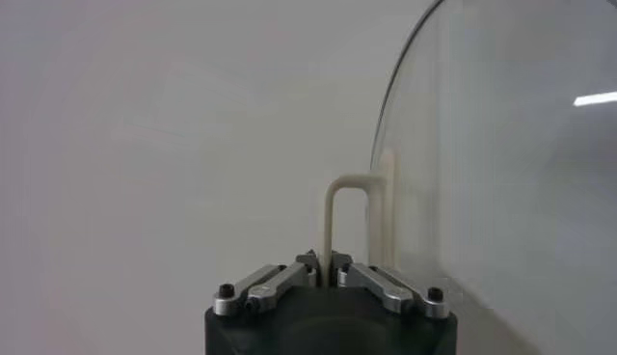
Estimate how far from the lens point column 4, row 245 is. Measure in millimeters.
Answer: 564 millimeters
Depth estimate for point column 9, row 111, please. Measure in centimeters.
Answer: 56.4 centimeters
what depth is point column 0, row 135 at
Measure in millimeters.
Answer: 565 millimeters
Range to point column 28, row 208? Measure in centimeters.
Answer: 56.0 centimeters
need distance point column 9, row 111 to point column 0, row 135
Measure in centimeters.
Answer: 4.6 centimeters
